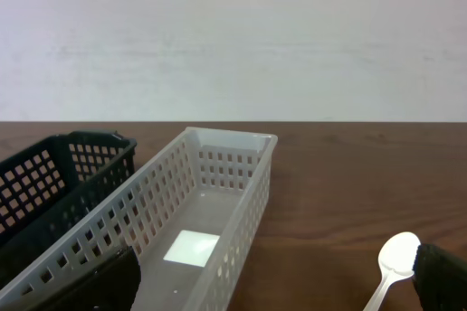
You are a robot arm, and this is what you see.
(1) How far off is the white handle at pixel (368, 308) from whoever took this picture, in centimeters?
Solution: 26.1 centimetres.
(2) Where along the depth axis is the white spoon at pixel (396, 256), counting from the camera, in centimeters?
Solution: 30.4 centimetres.
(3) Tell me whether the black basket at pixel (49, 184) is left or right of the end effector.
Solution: Left.
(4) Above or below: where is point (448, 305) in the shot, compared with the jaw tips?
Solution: Below.
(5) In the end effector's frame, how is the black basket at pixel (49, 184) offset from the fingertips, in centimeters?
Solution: 27.8 centimetres left / 10.6 centimetres down / 24.4 centimetres forward.
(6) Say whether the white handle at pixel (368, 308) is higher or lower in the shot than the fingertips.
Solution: Lower.
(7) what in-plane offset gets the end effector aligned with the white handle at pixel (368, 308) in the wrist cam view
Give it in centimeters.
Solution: 8.7 centimetres right / 15.7 centimetres down.
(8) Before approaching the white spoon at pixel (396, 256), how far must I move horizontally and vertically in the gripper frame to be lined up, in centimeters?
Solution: 13.0 centimetres right / 14.5 centimetres down.
